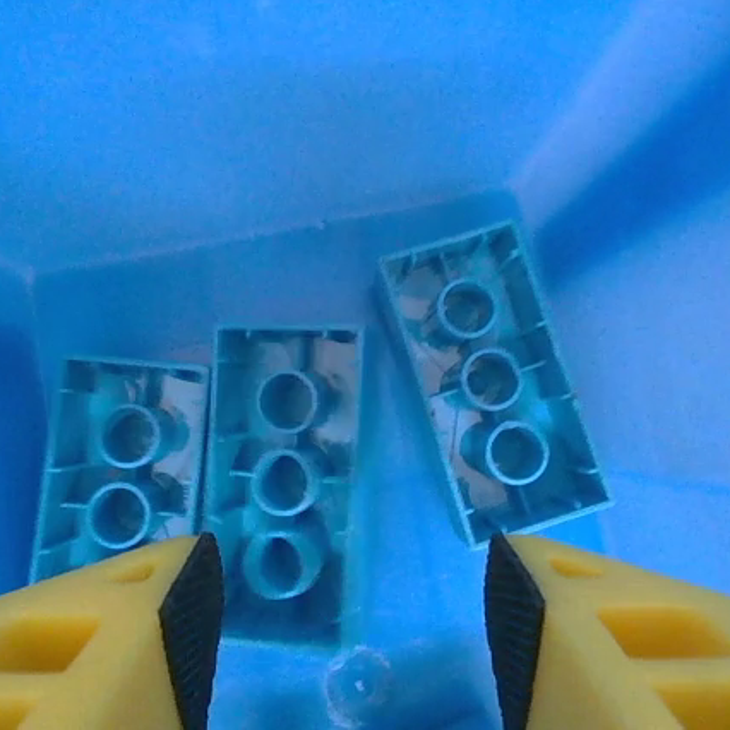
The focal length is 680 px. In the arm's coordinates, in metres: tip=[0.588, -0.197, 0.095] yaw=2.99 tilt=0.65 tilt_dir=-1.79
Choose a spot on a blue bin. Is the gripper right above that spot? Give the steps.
Blue bin: pixel (95, 134)
Going straight down, the gripper lands at: (341, 530)
Error right in the image ~ -0.038 m
Error up in the image ~ 0.063 m
Image right, in the arm's axes = (cos(yaw), sin(yaw)) = (cos(2.99), sin(2.99)) = (-0.989, 0.151)
Image up, in the arm's axes = (-sin(yaw), cos(yaw)) = (-0.151, -0.989)
Move = error right * image right + error up * image up = -0.038 * (-0.989, 0.151) + 0.063 * (-0.151, -0.989) = (0.028, -0.068) m
Goal = tip + move = (0.588, -0.197) + (0.028, -0.068) = (0.616, -0.265) m
Length of the move = sqrt(0.028**2 + (-0.068)**2) = 0.074 m
Lined up (within 0.02 m)? 0.074 >= 0.02, so no
